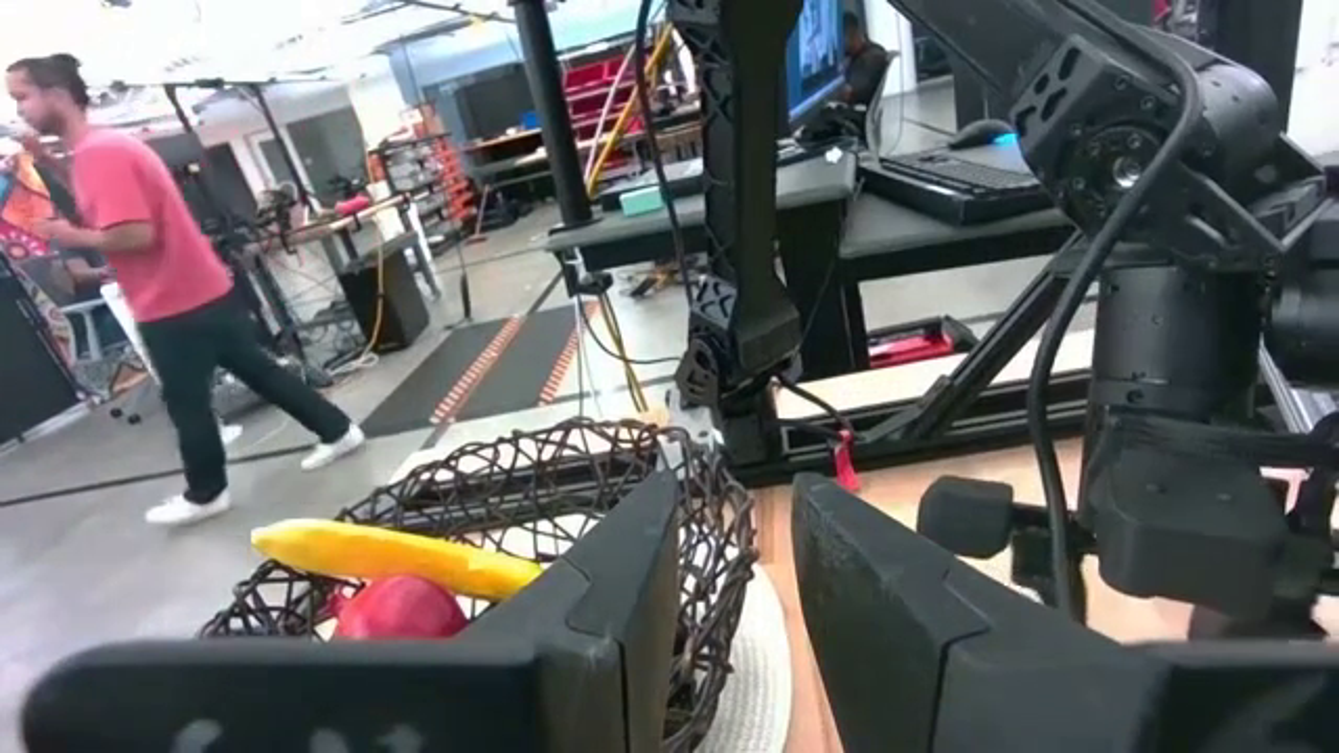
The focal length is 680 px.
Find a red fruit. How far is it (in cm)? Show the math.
Location: (406, 609)
Edge pixels: (337, 607), (459, 607)
Apparent size = 459 - 337 = 122 px
Physical size ~ 7.2 cm
Depth = focal length * physical size / apparent size = 680 * 7.2 / 122 = 40.1 cm
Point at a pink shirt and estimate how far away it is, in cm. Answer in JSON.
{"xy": [174, 279], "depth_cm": 236.4}
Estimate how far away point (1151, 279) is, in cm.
26.3
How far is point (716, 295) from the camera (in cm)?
50.1
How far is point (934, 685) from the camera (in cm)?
6.0
